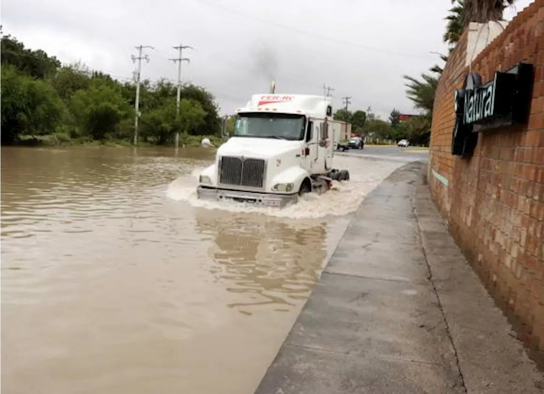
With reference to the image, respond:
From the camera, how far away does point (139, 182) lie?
18219mm

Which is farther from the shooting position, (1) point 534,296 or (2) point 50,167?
(2) point 50,167

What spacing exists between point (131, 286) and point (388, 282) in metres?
2.88

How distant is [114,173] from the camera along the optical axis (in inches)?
828

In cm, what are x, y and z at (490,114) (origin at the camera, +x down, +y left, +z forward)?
(-81, -215, 542)

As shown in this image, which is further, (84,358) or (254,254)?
(254,254)

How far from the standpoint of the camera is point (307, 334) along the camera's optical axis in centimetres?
443

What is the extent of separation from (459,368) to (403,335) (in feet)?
2.32

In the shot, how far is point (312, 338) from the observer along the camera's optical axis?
434 cm

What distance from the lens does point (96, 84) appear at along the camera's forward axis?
184ft

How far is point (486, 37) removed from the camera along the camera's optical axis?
909 centimetres

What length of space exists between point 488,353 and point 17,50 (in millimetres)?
72346

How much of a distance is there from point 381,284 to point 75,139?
48906 millimetres

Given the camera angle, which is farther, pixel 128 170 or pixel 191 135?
pixel 191 135

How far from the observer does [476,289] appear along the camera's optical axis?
5.70 metres

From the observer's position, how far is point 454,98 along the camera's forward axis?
360 inches

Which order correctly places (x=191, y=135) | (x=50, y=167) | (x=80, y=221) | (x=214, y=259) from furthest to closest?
(x=191, y=135)
(x=50, y=167)
(x=80, y=221)
(x=214, y=259)

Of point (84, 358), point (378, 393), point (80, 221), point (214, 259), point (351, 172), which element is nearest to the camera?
point (378, 393)

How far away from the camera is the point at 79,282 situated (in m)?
6.21

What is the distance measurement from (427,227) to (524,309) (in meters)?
5.59

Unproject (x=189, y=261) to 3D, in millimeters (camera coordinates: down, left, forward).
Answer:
(874, 1124, 7516)

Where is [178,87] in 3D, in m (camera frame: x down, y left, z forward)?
(-13.42, 11.44, 67.44)

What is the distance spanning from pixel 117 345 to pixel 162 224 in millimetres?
5864
